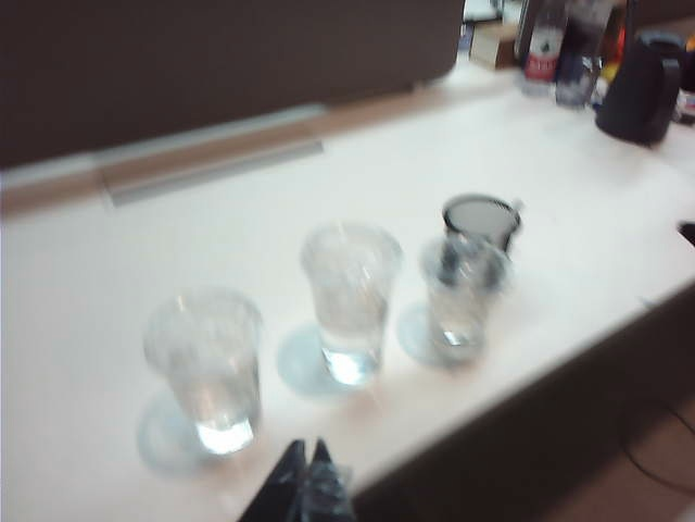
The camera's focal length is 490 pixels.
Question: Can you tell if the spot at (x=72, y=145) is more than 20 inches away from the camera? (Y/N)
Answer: Y

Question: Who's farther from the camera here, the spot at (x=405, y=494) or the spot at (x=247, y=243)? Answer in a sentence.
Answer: Between the spot at (x=405, y=494) and the spot at (x=247, y=243), the greater distance from the camera belongs to the spot at (x=405, y=494).

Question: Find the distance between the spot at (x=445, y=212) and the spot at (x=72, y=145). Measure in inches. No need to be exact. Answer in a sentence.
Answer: The real-world distance between the spot at (x=445, y=212) and the spot at (x=72, y=145) is approximately 25 inches.

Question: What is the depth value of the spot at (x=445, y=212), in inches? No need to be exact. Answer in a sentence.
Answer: The depth at the spot at (x=445, y=212) is 24 inches.

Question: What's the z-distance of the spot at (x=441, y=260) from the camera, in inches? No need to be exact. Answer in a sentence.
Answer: The camera is separated from the spot at (x=441, y=260) by 20 inches.

